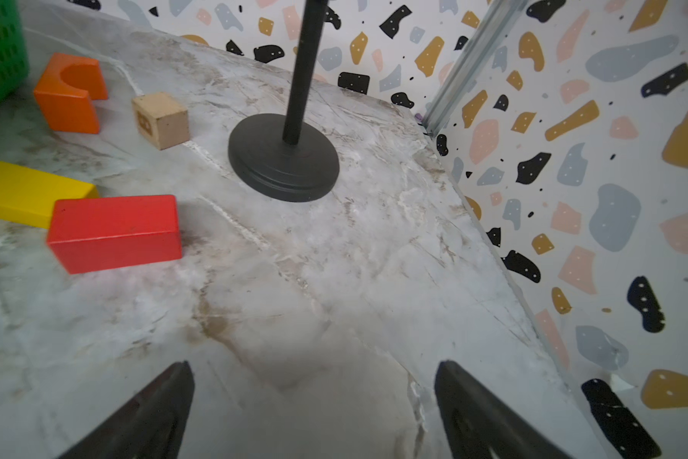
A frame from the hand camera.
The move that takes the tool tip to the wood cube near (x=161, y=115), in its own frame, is 12.4cm to the left, 7.1cm up and 15.5cm forward.
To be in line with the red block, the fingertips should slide 11.2cm to the left.
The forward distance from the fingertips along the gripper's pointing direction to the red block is 5.6cm.
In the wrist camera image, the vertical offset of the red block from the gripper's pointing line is 2.5cm up.
